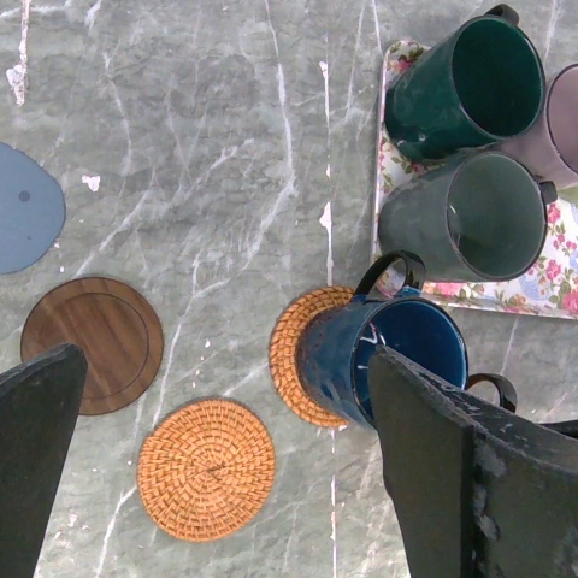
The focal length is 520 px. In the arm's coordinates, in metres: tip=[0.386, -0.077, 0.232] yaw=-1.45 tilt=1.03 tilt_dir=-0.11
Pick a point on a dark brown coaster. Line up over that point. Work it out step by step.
Dark brown coaster: pixel (94, 313)
Going straight down, the gripper lands at: (121, 347)
Error right in the picture ≈ -0.019 m
Error up in the picture ≈ 0.021 m
Picture right, in the arm's axes = (cos(yaw), sin(yaw)) = (cos(-1.45), sin(-1.45)) = (0.121, -0.993)
Picture up, in the arm's axes = (-sin(yaw), cos(yaw)) = (0.993, 0.121)
Move = error right × picture right + error up × picture up = -0.019 × (0.121, -0.993) + 0.021 × (0.993, 0.121) = (0.019, 0.021) m
Target = tip + move = (0.386, -0.077) + (0.019, 0.021) = (0.405, -0.056) m
Distance to move = √(0.019² + 0.021²) = 0.028 m
Lined up already (within 0.02 m)? 0.028 ≥ 0.02, so no
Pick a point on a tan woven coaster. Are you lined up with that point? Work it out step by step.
Tan woven coaster: pixel (205, 470)
Going straight down, the gripper lands at: (121, 347)
Error right in the picture ≈ 0.061 m
Error up in the picture ≈ -0.085 m
Picture right, in the arm's axes = (cos(yaw), sin(yaw)) = (cos(-1.45), sin(-1.45)) = (0.121, -0.993)
Picture up, in the arm's axes = (-sin(yaw), cos(yaw)) = (0.993, 0.121)
Move = error right × picture right + error up × picture up = 0.061 × (0.121, -0.993) + (-0.085) × (0.993, 0.121) = (-0.077, -0.071) m
Target = tip + move = (0.386, -0.077) + (-0.077, -0.071) = (0.309, -0.148) m
Distance to move = √((-0.077)² + (-0.071)²) = 0.105 m
Lined up (within 0.02 m)? 0.105 ≥ 0.02, so no
